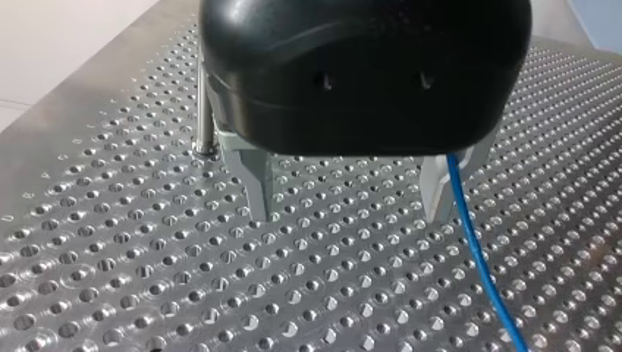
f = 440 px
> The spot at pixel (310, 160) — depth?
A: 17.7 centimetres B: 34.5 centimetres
B: 34.5 centimetres
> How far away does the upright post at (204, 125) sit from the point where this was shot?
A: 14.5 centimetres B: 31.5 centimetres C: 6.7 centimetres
B: 31.5 centimetres
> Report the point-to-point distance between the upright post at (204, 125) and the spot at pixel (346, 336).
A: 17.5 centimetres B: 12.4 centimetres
A: 17.5 centimetres
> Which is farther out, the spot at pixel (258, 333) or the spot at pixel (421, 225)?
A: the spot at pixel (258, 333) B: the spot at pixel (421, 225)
B: the spot at pixel (421, 225)
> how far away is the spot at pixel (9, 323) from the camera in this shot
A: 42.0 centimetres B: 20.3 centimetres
B: 20.3 centimetres
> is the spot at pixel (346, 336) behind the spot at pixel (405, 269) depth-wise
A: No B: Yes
A: No
